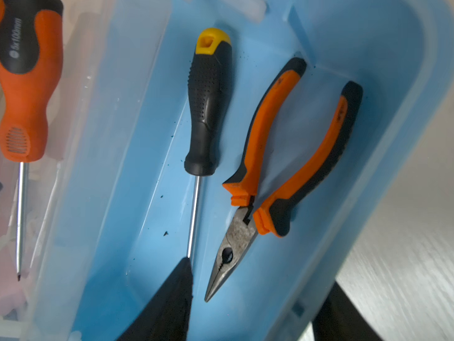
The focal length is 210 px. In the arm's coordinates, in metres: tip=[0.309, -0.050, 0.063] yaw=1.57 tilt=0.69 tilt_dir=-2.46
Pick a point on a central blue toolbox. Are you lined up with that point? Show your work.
Central blue toolbox: pixel (265, 301)
Going straight down, the gripper lands at: (276, 237)
Error right in the picture ≈ -0.009 m
Error up in the picture ≈ -0.043 m
Picture right, in the arm's axes = (cos(yaw), sin(yaw)) = (cos(1.57), sin(1.57)) = (0.001, 1.000)
Picture up, in the arm's axes = (-sin(yaw), cos(yaw)) = (-1.000, 0.001)
Move = error right · picture right + error up · picture up = -0.009 · (0.001, 1.000) + (-0.043) · (-1.000, 0.001) = (0.043, -0.009) m
Goal = tip + move = (0.309, -0.050) + (0.043, -0.009) = (0.352, -0.059) m
Distance to move = √(0.043² + (-0.009)²) = 0.044 m
Lined up (within 0.02 m)? 0.044 ≥ 0.02, so no
